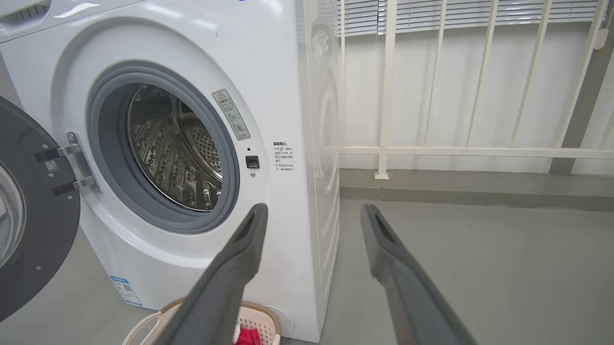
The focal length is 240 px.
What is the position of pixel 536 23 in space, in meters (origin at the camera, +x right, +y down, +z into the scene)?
(0.959, -0.621, 0.912)

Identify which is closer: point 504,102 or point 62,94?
point 62,94

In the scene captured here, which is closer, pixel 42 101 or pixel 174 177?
pixel 42 101

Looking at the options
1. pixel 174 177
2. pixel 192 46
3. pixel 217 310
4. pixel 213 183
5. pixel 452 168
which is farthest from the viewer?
pixel 452 168

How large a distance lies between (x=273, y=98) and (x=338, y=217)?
0.54 metres

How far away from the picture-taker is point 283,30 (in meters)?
0.30

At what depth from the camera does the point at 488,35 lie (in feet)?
3.04

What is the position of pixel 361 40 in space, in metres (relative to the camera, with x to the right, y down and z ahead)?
(0.262, -0.608, 1.075)

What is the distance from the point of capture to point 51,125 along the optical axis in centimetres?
45.5

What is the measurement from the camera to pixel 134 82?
393 millimetres

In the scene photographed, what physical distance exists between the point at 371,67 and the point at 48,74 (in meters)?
1.09

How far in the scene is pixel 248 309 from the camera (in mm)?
503

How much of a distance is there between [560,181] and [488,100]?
21.92 inches

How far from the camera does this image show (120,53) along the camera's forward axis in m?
0.38

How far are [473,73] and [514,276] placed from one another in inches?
33.12

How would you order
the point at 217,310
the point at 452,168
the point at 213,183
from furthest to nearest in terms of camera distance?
the point at 452,168 → the point at 213,183 → the point at 217,310

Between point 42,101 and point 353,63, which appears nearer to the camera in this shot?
point 42,101

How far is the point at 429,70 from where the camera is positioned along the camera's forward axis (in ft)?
3.49

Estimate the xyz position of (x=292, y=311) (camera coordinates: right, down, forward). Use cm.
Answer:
(-2.5, 29.3, 49.8)

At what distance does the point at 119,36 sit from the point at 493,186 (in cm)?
144.8

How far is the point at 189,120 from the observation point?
742 millimetres

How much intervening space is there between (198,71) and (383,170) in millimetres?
1012

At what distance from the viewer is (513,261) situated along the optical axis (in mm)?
745
